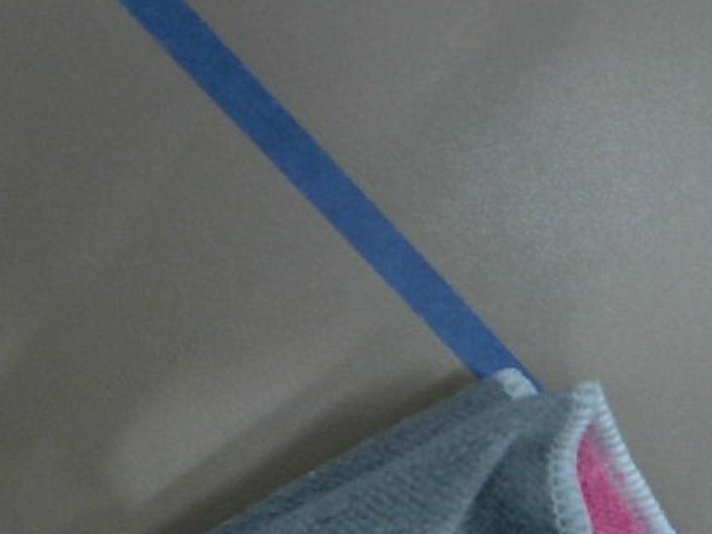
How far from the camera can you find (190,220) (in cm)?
16.0

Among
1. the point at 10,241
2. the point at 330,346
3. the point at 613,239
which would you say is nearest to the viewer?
the point at 10,241

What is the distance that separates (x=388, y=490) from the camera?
163mm

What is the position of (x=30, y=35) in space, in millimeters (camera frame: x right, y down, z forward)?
(-65, -46, 147)

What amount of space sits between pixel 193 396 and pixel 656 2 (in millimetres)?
149

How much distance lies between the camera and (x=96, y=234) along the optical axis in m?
0.154

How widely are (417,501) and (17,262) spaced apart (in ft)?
0.313

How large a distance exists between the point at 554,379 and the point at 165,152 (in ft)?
0.351

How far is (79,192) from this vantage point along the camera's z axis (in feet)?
0.499

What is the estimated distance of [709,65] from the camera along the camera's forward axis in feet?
0.657

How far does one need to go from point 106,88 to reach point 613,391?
0.140 m

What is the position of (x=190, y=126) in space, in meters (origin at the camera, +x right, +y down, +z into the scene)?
(-0.035, -0.030, 0.158)

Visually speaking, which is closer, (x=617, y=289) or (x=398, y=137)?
(x=398, y=137)

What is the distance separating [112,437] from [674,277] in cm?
14.2

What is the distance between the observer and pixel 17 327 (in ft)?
0.492

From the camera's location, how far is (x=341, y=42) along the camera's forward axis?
0.168 metres

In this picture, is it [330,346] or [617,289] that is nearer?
[330,346]

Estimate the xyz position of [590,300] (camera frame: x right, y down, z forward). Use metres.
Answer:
(0.058, 0.008, 0.192)

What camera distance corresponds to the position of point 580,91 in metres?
0.188

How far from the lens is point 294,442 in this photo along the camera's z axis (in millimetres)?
170

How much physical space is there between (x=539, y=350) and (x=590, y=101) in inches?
2.46

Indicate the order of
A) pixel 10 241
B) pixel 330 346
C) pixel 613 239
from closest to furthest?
pixel 10 241, pixel 330 346, pixel 613 239

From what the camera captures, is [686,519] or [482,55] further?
[686,519]
